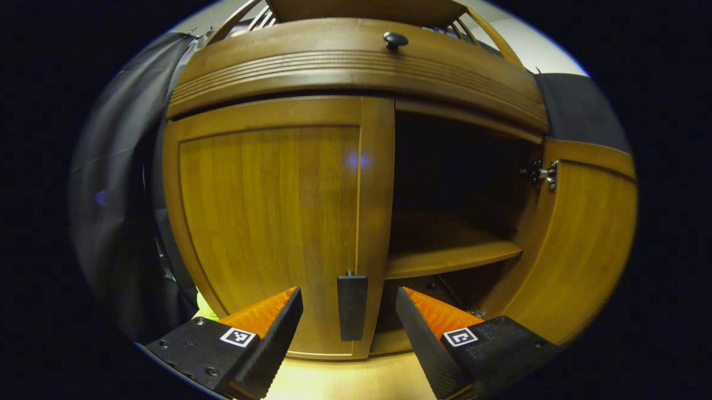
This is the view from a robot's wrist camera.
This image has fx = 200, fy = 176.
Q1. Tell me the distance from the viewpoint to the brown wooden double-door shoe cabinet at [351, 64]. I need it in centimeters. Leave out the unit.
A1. 12.4

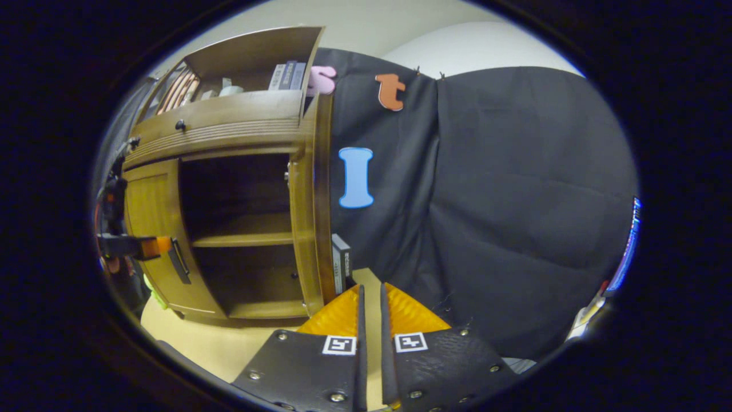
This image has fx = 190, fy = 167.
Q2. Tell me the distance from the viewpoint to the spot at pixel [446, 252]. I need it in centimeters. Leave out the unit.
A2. 83.4

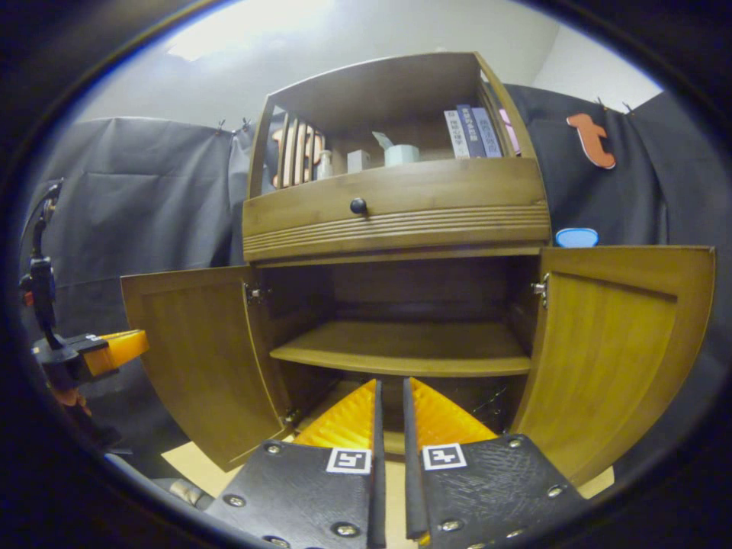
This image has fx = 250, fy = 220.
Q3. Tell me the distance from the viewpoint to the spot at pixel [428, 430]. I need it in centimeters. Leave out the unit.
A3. 8.0

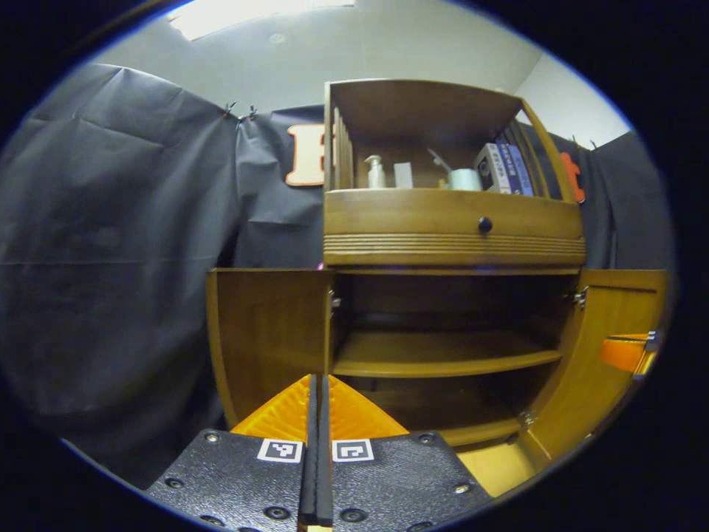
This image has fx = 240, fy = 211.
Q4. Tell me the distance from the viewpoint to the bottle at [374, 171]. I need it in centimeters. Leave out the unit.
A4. 37.5

